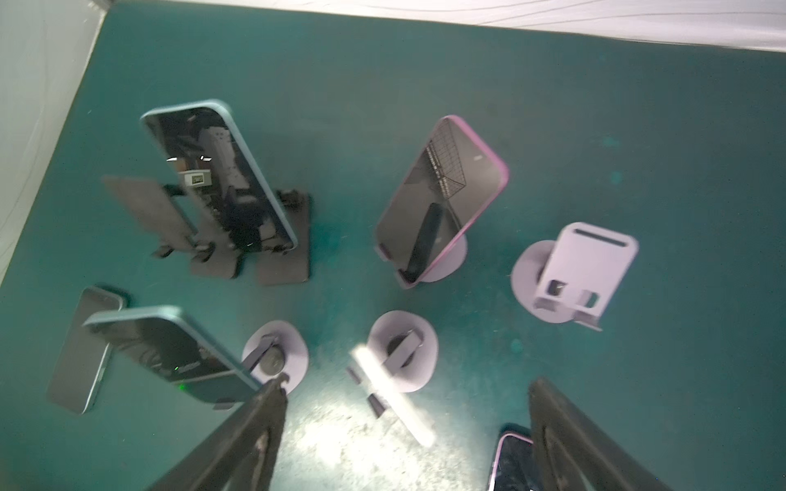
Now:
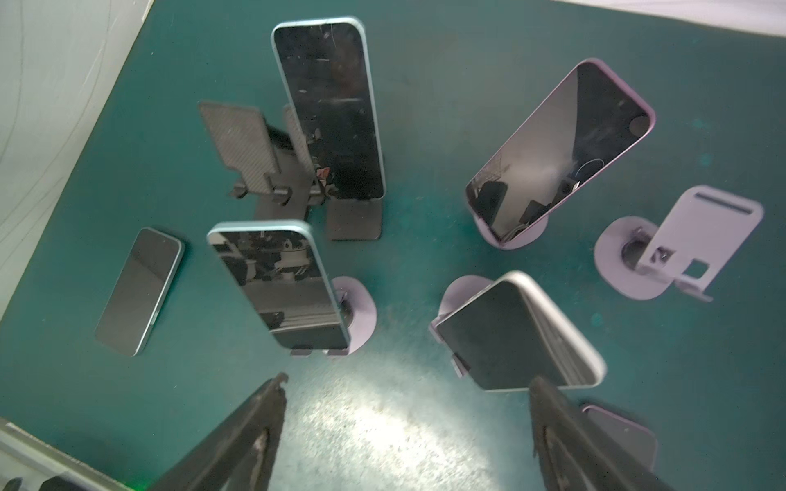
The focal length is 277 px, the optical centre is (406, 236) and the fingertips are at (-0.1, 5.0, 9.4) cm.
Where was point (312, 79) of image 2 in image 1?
[191, 155]
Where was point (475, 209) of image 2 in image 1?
[384, 252]
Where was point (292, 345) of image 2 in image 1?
[216, 399]
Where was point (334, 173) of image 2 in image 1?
[241, 232]
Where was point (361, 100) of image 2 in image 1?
[240, 170]
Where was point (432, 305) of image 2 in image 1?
[360, 342]
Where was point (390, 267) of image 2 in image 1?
[320, 307]
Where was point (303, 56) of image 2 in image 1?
[176, 136]
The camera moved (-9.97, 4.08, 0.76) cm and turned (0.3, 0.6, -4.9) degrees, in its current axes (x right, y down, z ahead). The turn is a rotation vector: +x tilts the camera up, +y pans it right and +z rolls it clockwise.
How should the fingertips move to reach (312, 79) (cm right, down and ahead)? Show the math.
In image 1: (191, 155)
Lens distortion: small
Corrected for the turn = (191, 155) rotated by (-0.3, -0.6, 4.9) degrees = (194, 138)
Disparity in x = 194 − 312 = -118 px
Pixels from centre = 194 − 406 = -212 px
Depth = (focal length × move right − pixels from centre × move ahead) / disparity = (277 × (-9.97) − (-212) × 0.76) / (-118) = (-2761.69 − (-161.12)) / (-118) = -2600.57 / (-118) = 22.0 cm
Right of the camera ≈ -7.5 cm
Down from the camera ≈ -11.8 cm
Offset = (right, down, depth) − fingertips = (-7.5, -11.8, 22.0) − (-0.1, 5.0, 9.4) = (-7.4, -16.8, 12.6) cm
Would closing now pinch that exact spot? no
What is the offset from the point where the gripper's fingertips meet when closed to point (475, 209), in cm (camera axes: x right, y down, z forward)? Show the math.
In image 1: (384, 252)
Lens distortion: small
Corrected for the turn = (384, 252) rotated by (-0.3, -0.6, 4.9) degrees = (380, 251)
Disparity in x = 380 − 475 = -95 px
Pixels from centre = 380 − 406 = -26 px
Depth = (focal length × move right − pixels from centre × move ahead) / disparity = (277 × (-9.97) − (-26) × 0.76) / (-95) = (-2761.69 − (-19.76)) / (-95) = -2741.93 / (-95) = 28.9 cm
Right of the camera ≈ 7.1 cm
Down from the camera ≈ -2.6 cm
Offset = (right, down, depth) − fingertips = (7.1, -2.6, 28.9) − (-0.1, 5.0, 9.4) = (7.2, -7.6, 19.5) cm
Would closing now pinch that exact spot? no
